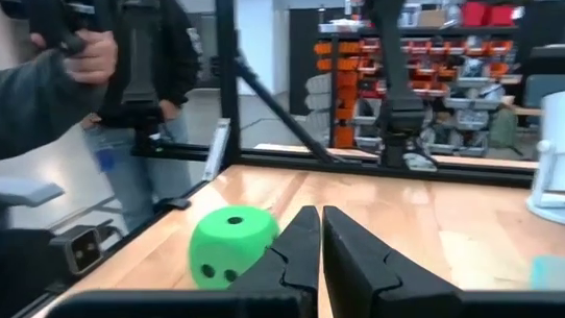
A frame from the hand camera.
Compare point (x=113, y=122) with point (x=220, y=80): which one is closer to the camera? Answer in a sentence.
It looks like point (x=220, y=80) is nearer.
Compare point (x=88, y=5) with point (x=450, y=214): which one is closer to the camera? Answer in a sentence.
It looks like point (x=88, y=5) is nearer.
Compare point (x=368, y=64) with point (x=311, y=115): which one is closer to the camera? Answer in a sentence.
It looks like point (x=368, y=64) is nearer.
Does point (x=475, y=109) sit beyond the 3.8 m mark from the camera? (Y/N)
N.
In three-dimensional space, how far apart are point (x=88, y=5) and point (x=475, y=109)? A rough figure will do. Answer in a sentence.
The distance is about 2.12 m.
